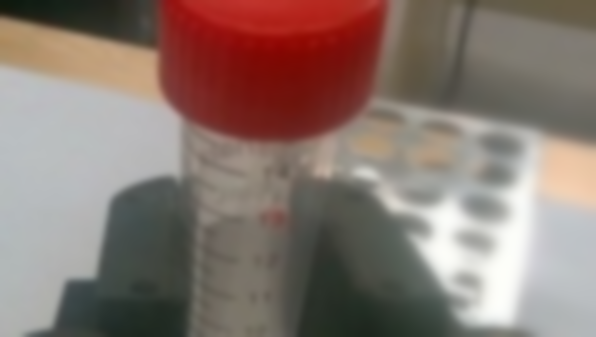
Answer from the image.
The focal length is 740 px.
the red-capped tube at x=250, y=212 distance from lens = 7.1 cm
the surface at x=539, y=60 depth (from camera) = 224.1 cm
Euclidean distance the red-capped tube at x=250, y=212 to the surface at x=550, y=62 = 227.6 cm
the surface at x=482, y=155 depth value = 31.1 cm
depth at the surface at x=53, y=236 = 35.2 cm
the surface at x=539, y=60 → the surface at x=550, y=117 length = 33.0 cm
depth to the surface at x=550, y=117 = 196.8 cm
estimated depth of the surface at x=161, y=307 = 7.1 cm
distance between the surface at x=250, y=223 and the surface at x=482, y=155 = 25.1 cm
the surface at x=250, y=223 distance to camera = 7.1 cm
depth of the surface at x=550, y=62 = 222.0 cm
